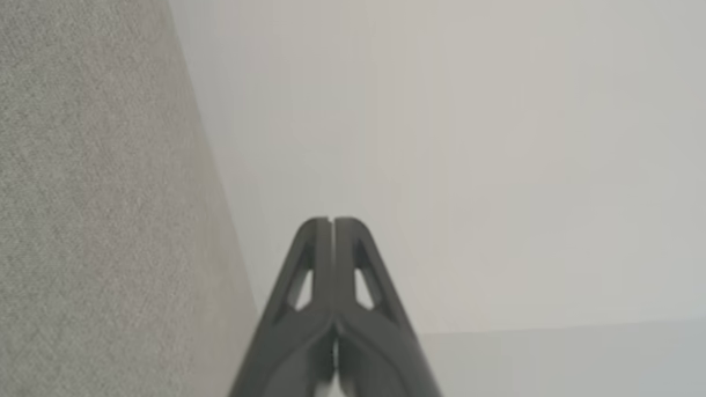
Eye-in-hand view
What's the z-distance of the spot at (114,123) from the camera (m)? Tell me briefly.
Approximately 0.273 metres.
What's the distance from my viewpoint to the spot at (48,308) (m)? Answer in a sentence.
The camera is 0.220 metres from the spot at (48,308).
Work out how far the spot at (57,105) is from the camera's viewpoint. Measure in m. Tell me briefly.
Approximately 0.229 metres.
Please determine how far apart the spot at (148,395) and the spot at (83,12) are. Measure in m. Tell me briefly.
Somewhere around 0.189 metres.
Tell me how far into the scene the spot at (24,369) sits, measured from the camera. Measure in m. Answer in a sentence.
I'd estimate 0.208 metres.
For this image, determine the depth of the spot at (83,12). Measure in m. Tell me briefly.
0.251 metres, roughly.
How far does the spot at (148,395) lie from the point of view of this shot (m)? Tell me briefly.
Roughly 0.295 metres from the viewpoint.
